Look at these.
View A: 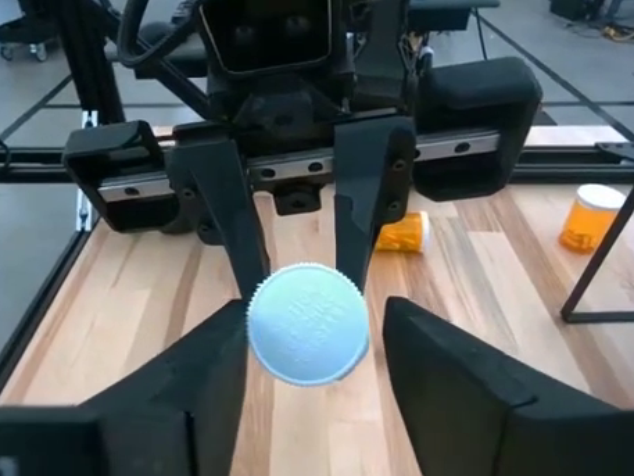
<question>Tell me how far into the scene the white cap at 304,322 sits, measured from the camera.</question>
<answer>Approximately 0.096 metres</answer>
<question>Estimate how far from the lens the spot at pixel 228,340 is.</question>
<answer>Approximately 0.080 metres</answer>
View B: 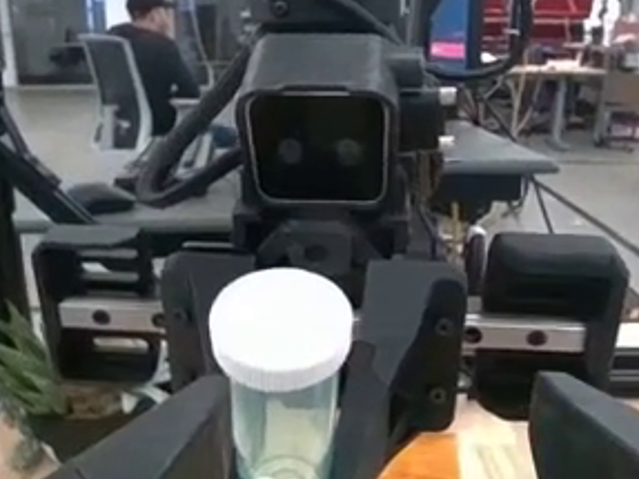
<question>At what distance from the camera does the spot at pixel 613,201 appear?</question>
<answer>Approximately 4.761 metres</answer>
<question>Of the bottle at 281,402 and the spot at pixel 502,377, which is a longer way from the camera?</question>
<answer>The spot at pixel 502,377</answer>
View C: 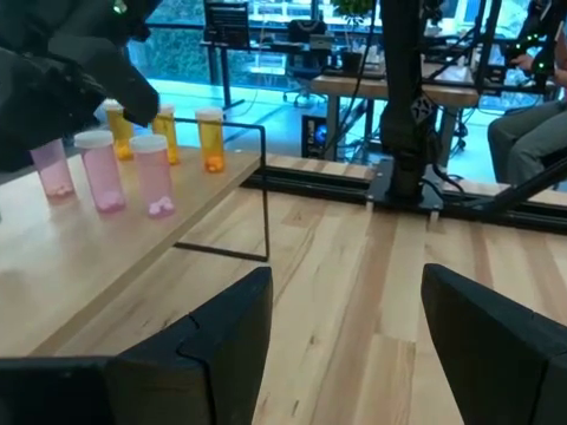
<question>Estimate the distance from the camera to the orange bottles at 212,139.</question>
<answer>Approximately 0.391 metres</answer>
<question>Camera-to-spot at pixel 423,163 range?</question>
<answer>Approximately 0.609 metres</answer>
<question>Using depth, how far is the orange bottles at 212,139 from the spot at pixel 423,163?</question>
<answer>Approximately 0.370 metres</answer>
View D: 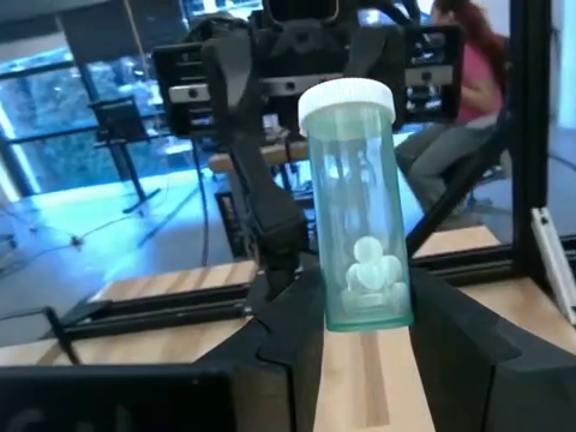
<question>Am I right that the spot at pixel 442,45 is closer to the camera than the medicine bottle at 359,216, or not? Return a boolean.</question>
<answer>False</answer>
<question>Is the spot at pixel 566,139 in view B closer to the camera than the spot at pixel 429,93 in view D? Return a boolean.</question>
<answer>False</answer>
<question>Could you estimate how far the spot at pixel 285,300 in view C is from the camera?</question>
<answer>Approximately 0.443 metres</answer>
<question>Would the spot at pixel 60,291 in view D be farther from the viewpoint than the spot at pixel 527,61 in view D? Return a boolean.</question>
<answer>True</answer>
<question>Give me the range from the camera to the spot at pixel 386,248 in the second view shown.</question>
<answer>Approximately 0.239 metres</answer>
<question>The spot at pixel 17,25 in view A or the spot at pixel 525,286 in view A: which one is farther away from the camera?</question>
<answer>The spot at pixel 17,25 in view A</answer>
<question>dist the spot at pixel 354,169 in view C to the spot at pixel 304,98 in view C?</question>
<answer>Approximately 3.495 metres</answer>
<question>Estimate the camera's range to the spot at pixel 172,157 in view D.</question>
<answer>Approximately 4.231 metres</answer>
